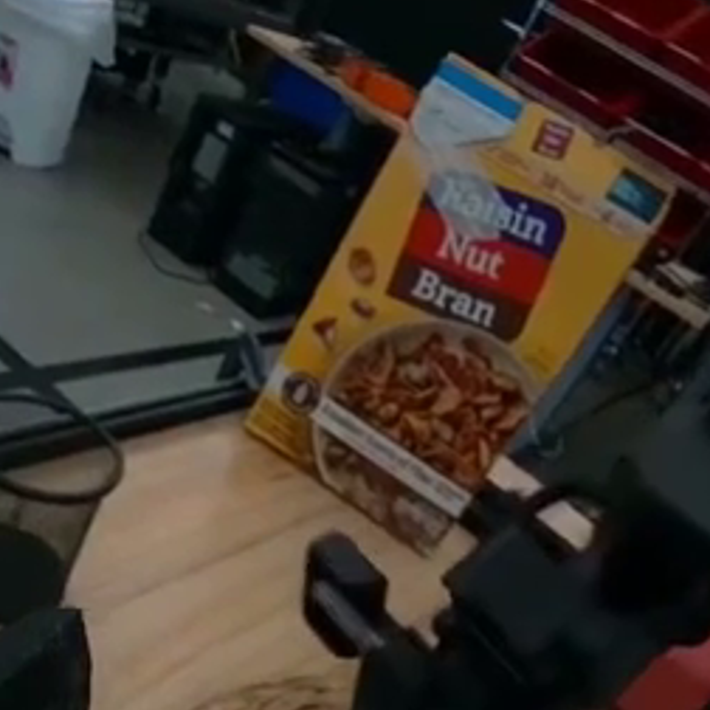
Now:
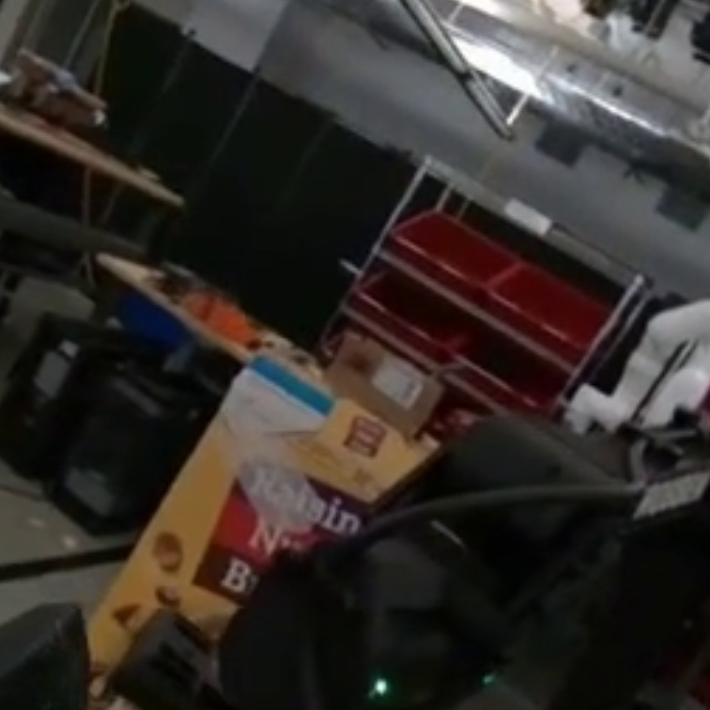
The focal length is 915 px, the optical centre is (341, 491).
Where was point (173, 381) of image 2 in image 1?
[330, 159]
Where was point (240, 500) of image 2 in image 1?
[430, 211]
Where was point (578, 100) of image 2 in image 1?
out of view
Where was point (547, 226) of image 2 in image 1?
out of view
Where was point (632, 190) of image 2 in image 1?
out of view
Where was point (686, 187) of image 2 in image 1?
out of view
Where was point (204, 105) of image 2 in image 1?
out of view
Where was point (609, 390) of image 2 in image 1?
out of view
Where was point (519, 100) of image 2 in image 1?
out of view
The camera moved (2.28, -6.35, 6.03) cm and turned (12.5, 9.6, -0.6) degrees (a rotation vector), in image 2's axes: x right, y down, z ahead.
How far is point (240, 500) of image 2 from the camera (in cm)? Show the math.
Match in image 1: (430, 211)
Lens distortion: small
With the camera's turn undone = (430, 211) rotated by (-12.5, -9.6, 0.6) degrees = (277, 420)
Disparity in y = 420 - 500 = -80 px
Pixels from centre = 420 - 491 = -71 px
Depth = (focal length · move down - pixels from centre · move ahead) / disparity = (915 · (-6.35) - (-71) · 6.03) / (-80) = (-5810.25 - (-428.13)) / (-80) = -5382.12 / (-80) = 67.3 cm
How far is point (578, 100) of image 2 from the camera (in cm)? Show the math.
Match in image 1: out of view, so can't triangulate
Estimated depth ≈ 457.3 cm
